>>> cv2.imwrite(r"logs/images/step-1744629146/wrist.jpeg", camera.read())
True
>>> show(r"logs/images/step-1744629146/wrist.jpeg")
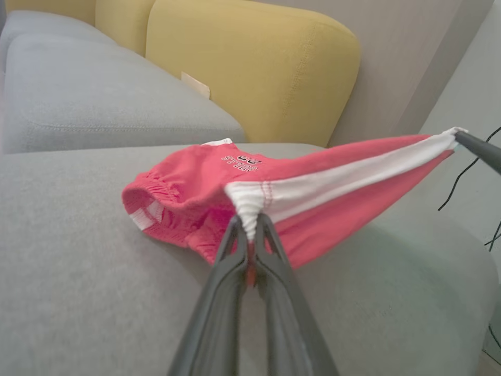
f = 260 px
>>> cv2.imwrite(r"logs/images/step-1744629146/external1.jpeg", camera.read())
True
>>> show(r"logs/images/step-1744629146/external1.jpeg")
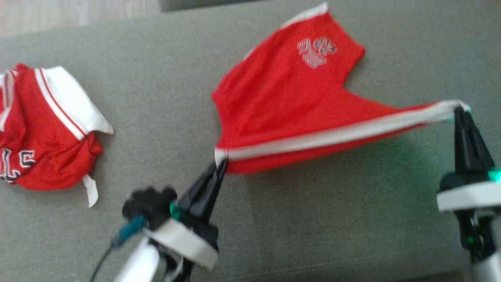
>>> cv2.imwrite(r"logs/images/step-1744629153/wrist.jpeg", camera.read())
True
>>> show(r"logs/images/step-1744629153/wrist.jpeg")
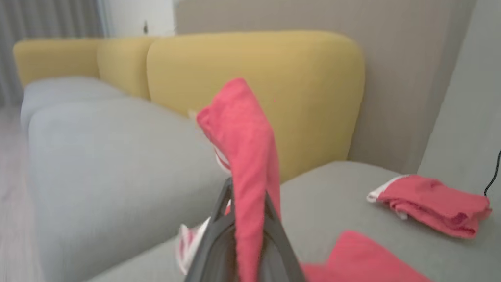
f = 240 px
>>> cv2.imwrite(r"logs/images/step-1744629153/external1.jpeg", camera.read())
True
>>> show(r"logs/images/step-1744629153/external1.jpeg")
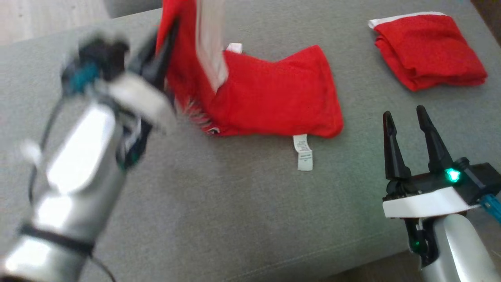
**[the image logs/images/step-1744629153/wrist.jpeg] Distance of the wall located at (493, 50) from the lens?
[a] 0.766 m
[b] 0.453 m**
[a]

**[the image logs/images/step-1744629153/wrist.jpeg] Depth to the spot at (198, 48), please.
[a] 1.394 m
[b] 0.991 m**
[b]

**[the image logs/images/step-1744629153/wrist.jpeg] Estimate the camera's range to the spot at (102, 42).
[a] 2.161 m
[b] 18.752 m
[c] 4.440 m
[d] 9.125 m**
[a]

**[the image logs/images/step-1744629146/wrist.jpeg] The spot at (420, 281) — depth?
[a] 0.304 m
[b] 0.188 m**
[a]

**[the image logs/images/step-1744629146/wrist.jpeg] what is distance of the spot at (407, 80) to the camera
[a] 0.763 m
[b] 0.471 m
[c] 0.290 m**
[a]

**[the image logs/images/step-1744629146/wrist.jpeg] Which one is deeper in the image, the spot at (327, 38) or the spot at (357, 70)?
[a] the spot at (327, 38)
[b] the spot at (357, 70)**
[b]

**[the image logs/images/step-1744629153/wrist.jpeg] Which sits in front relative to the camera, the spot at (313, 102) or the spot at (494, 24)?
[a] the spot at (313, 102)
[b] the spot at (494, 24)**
[a]

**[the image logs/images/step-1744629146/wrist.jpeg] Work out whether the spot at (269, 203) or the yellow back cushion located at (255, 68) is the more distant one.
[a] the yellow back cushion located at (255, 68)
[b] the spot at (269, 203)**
[a]

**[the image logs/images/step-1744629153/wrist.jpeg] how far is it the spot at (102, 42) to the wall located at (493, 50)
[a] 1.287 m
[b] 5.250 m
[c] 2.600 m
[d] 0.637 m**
[c]

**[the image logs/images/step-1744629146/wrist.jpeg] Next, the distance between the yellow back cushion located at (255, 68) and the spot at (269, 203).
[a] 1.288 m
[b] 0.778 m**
[b]

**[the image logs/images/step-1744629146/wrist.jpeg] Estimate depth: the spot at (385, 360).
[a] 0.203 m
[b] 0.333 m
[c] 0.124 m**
[a]

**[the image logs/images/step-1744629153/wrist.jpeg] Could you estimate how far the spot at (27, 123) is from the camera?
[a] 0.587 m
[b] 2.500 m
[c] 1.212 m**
[c]

